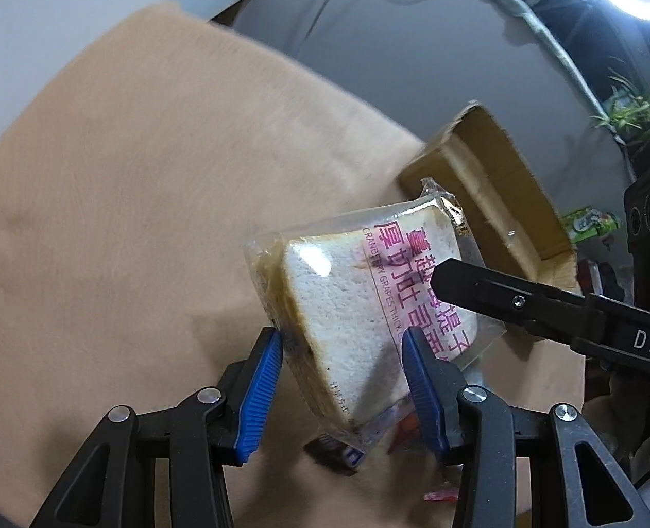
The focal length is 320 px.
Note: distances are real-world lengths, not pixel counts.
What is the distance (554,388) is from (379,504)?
33.2 centimetres

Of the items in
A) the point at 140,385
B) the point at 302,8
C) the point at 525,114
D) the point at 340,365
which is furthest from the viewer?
the point at 525,114

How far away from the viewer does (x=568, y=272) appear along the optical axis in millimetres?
333

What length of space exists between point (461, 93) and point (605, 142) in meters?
0.432

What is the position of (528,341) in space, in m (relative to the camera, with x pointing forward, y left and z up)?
(0.332, -0.255, -0.102)

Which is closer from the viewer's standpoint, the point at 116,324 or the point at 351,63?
the point at 116,324

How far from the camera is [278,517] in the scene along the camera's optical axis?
155 millimetres

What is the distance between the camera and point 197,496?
0.045 meters

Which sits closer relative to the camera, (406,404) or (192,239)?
(406,404)

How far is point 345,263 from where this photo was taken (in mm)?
113

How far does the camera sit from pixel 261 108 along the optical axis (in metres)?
0.236

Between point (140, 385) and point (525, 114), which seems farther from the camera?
point (525, 114)

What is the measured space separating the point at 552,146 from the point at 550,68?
238 mm

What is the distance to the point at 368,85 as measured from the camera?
672 mm

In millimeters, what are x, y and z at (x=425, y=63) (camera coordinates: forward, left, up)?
(573, -217, 446)

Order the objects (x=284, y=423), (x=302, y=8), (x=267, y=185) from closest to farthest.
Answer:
(x=284, y=423) → (x=267, y=185) → (x=302, y=8)

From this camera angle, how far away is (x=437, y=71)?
1.910 feet

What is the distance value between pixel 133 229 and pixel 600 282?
121.0 centimetres

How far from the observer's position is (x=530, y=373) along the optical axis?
0.320 metres

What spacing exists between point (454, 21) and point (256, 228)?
2.002 feet

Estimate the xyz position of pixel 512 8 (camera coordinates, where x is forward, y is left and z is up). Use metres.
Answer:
(0.375, -0.354, 0.493)

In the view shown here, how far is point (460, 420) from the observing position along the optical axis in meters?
0.068
